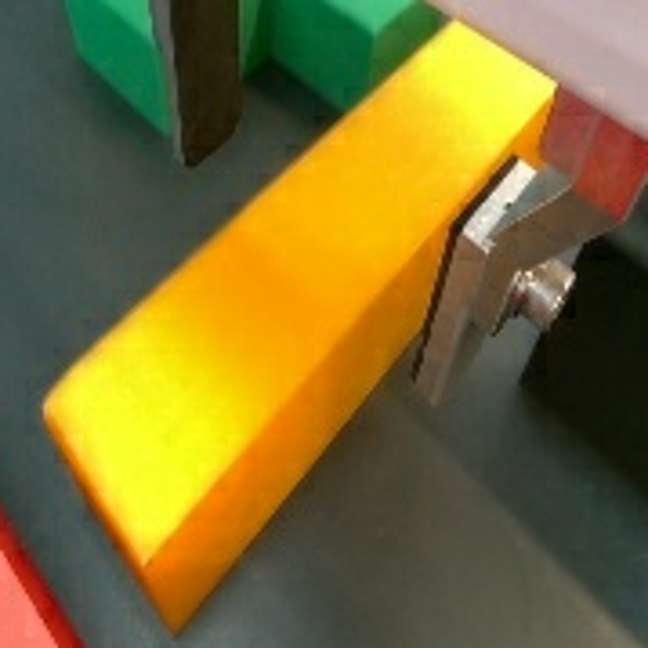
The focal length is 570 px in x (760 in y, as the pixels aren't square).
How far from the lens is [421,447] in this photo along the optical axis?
0.512 ft

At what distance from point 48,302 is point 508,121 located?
0.142m

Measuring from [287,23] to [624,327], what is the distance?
14.7cm

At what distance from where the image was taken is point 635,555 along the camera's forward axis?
0.147m

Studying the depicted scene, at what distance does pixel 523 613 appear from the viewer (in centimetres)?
13.7

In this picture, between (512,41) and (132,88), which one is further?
(132,88)

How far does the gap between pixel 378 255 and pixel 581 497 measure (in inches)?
2.89

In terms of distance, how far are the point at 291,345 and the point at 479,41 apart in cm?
10.5

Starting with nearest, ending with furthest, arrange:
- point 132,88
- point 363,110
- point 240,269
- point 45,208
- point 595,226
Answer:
point 595,226 < point 240,269 < point 363,110 < point 45,208 < point 132,88

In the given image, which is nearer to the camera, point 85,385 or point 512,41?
point 512,41

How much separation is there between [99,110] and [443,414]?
0.505 ft

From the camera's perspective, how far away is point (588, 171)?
0.094m

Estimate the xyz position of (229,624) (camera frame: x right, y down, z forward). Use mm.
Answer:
(-22, 53, 130)

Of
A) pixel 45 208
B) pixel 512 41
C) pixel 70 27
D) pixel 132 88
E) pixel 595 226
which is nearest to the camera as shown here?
pixel 512 41

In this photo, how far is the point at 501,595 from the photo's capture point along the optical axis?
0.456ft

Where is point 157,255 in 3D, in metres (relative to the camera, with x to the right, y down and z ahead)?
(-0.054, -0.017, 0.182)

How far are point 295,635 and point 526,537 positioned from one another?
0.202 feet

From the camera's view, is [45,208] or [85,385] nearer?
[85,385]

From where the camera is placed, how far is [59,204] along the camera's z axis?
190 millimetres

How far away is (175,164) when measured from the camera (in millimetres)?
202

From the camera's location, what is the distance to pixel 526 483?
154 millimetres

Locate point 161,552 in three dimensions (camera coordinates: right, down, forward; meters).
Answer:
(-0.030, 0.032, 0.102)

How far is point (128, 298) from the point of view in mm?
173
